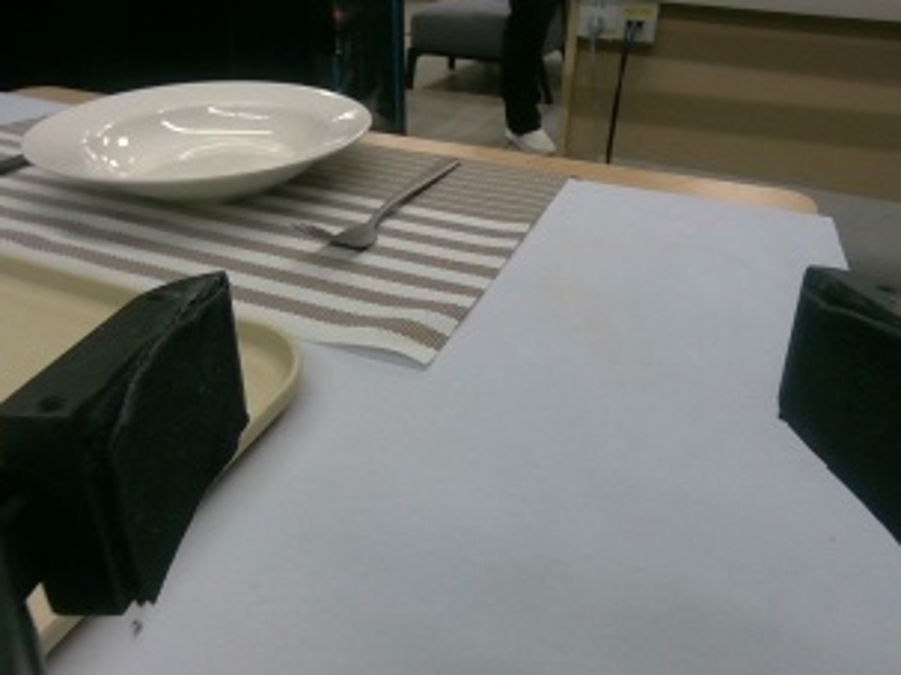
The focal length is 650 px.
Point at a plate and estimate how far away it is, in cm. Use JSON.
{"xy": [191, 141], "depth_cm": 47.4}
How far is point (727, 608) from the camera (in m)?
0.177
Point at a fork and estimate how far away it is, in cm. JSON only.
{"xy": [355, 236], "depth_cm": 36.2}
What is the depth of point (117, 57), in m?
1.169
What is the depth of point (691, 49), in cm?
141.9
